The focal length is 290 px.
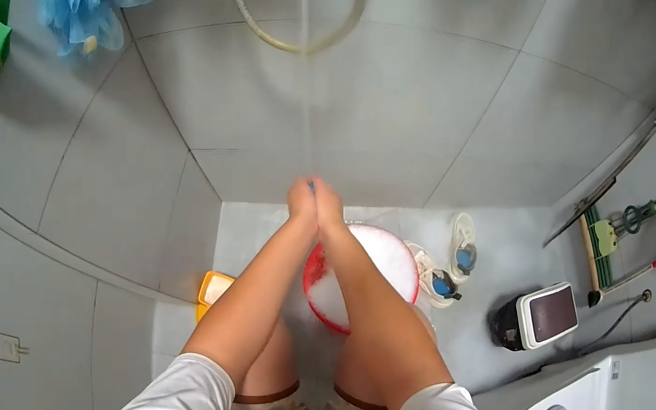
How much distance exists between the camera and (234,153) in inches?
32.22

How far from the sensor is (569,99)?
508mm

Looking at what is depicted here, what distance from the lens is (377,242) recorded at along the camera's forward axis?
3.002 ft

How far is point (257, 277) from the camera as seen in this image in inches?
16.17

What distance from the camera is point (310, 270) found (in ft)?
2.878

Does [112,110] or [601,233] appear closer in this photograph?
[112,110]

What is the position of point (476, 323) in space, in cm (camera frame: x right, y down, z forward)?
(52.0, 43.1, 87.3)

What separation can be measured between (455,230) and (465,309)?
296 millimetres

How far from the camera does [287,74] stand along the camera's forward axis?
21.89 inches

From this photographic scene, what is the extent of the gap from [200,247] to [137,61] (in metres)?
0.585

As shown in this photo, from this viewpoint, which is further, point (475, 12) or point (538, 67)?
point (538, 67)

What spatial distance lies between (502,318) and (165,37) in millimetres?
1179

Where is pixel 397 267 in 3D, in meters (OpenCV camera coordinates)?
(0.214, 0.196, 0.871)

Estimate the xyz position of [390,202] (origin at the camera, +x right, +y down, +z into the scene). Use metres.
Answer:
(0.228, -0.009, 1.048)

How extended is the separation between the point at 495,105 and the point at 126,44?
835mm

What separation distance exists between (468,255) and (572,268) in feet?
1.755

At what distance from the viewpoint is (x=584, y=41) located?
0.354 metres

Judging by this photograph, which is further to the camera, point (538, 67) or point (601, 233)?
point (601, 233)

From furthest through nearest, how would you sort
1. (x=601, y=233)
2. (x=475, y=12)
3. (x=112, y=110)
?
(x=601, y=233)
(x=112, y=110)
(x=475, y=12)

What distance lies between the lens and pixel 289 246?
44.5 centimetres

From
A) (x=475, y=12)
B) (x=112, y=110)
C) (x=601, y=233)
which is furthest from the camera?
(x=601, y=233)

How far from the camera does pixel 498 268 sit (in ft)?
3.143

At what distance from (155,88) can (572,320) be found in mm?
1340
